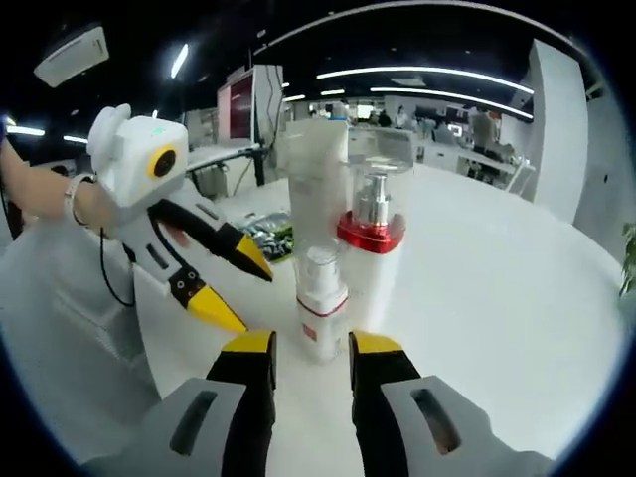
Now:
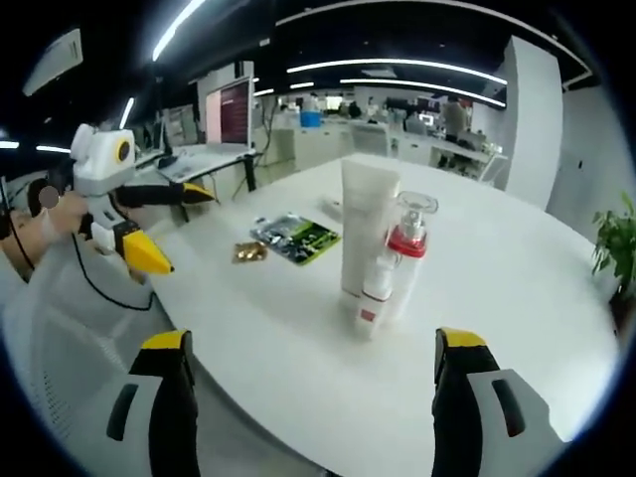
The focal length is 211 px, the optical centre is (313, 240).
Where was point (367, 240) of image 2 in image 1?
[312, 225]
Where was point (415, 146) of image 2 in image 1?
[441, 155]
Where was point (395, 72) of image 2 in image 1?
[423, 80]
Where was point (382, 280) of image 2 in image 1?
[319, 280]
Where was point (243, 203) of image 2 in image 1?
[243, 197]
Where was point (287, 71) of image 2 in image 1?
[317, 77]
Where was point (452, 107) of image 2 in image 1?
[481, 118]
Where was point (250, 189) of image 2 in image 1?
[258, 185]
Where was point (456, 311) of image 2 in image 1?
[458, 340]
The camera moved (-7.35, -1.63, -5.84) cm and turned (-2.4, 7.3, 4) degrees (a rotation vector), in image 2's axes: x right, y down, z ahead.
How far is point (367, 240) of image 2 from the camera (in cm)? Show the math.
Same point in image 1: (312, 225)
Lens distortion: small
Corrected for the turn = (312, 225) rotated by (2.4, -7.3, -4) degrees = (284, 217)
Parallax in x = 284 - 367 = -83 px
Pixels from centre = 284 - 313 = -29 px
Depth = (focal length · move right - pixels from centre · move ahead) / parallax = (211 · (-7.35) - (-29) · (-5.84)) / (-83) = (-1550.85 - 169.36) / (-83) = -1720.21 / (-83) = 20.7 cm
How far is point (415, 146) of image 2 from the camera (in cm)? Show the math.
Same point in image 1: (441, 155)
Lens distortion: too large to triangulate
Depth by eye ≈ 194.8 cm
